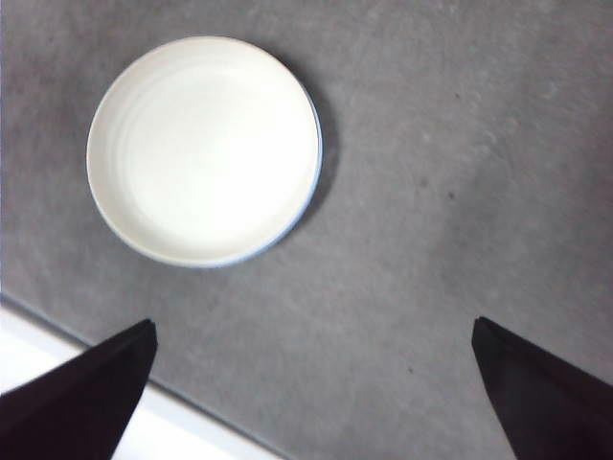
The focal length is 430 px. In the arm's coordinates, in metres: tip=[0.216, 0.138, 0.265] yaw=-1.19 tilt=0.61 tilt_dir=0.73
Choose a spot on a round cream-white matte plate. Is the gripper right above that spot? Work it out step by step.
Round cream-white matte plate: at (205, 139)
Going straight down, the gripper lands at: (381, 323)
Gap right in the image ~ -0.153 m
Gap up in the image ~ 0.162 m
Image right, in the arm's axes = (cos(yaw), sin(yaw)) = (cos(-1.19), sin(-1.19)) = (0.372, -0.928)
Image up, in the arm's axes = (-sin(yaw), cos(yaw)) = (0.928, 0.372)
Move = gap right * image right + gap up * image up = -0.153 * (0.372, -0.928) + 0.162 * (0.928, 0.372) = (0.093, 0.202) m
Goal = tip + move = (0.216, 0.138) + (0.093, 0.202) = (0.309, 0.340) m
Length of the move = sqrt(0.093**2 + 0.202**2) = 0.222 m
Lined up (within 0.02 m)? 0.222 >= 0.02, so no
